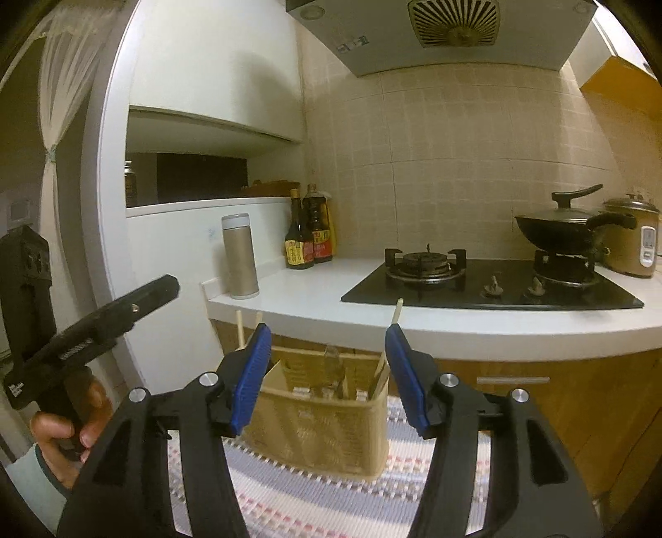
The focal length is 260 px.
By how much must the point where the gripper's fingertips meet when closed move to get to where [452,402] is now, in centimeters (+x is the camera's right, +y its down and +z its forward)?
(4.0, 0.8, -5.9)

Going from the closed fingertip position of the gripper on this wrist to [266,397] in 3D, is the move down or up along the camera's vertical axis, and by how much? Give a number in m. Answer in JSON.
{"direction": "down", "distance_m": 0.088}

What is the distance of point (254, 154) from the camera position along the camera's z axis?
1068mm

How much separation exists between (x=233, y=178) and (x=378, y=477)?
1.206 metres

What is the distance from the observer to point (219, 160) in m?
0.992

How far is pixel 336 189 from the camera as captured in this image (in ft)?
3.284

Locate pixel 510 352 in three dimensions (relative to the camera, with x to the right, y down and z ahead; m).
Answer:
(0.276, 0.128, 0.305)

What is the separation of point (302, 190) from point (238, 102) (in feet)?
1.549

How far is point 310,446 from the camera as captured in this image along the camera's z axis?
0.225m

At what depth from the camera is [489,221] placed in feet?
2.513

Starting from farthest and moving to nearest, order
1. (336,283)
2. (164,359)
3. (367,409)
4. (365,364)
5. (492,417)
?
(336,283), (164,359), (365,364), (367,409), (492,417)

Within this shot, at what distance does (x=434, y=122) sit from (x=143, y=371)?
3.787 ft

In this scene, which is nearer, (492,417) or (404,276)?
(492,417)

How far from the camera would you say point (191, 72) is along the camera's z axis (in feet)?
1.529

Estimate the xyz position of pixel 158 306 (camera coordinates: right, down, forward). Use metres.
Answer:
(-0.121, 0.026, 0.149)

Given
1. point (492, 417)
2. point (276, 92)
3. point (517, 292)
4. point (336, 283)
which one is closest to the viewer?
point (492, 417)

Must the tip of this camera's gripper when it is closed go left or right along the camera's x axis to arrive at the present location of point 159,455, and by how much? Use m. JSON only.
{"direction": "left", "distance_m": 0.060}

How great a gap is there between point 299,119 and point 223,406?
1.124 meters

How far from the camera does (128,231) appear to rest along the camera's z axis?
40.7cm

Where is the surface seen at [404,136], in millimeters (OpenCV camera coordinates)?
(275, -493, 827)

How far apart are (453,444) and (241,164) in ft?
4.224

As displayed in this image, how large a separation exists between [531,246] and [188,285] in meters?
1.087

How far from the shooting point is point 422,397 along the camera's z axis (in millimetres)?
78

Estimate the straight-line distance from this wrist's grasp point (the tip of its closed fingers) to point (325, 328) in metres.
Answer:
0.325

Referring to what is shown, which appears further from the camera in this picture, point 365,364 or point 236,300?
point 236,300

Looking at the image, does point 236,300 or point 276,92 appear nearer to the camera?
point 236,300

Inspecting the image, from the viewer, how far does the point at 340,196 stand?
100.0cm
